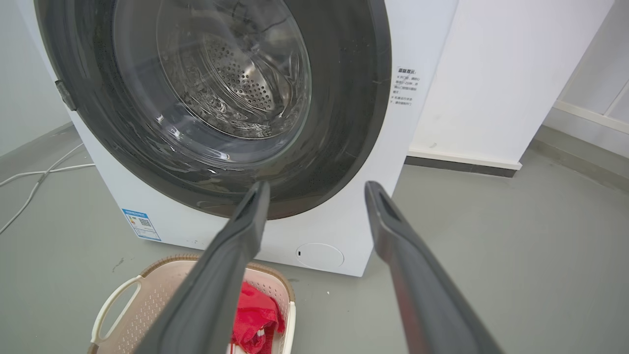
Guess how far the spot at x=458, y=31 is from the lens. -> It's about 0.780 m away.
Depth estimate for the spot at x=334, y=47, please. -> It's 0.291 m away.
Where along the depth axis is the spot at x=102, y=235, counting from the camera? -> I'd estimate 0.733 m.
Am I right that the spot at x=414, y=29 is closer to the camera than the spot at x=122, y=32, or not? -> Yes.
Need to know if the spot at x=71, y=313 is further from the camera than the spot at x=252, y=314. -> Yes.
